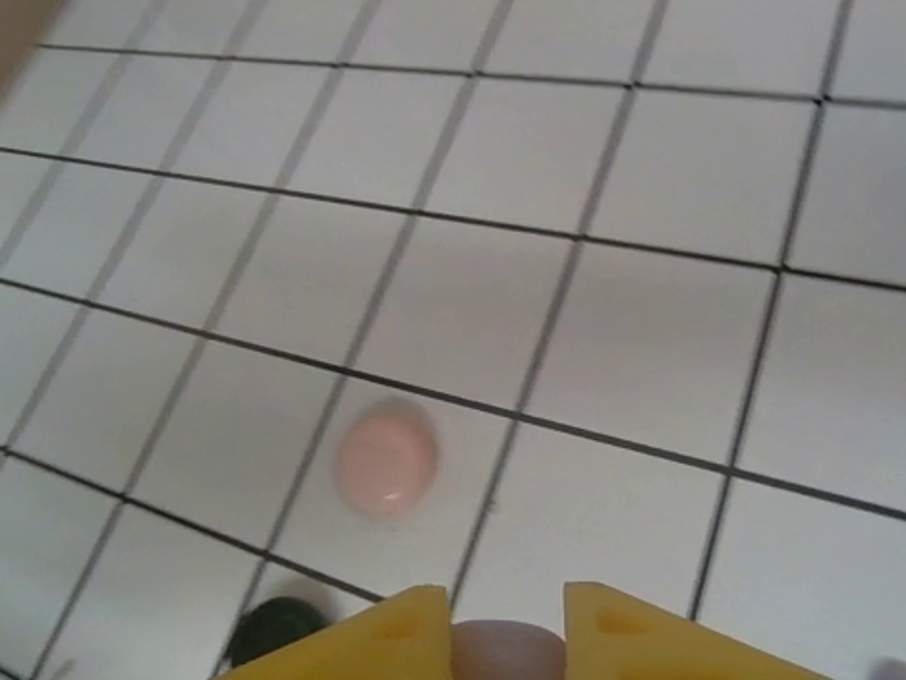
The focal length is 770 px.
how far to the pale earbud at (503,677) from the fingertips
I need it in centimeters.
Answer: 0.6 centimeters
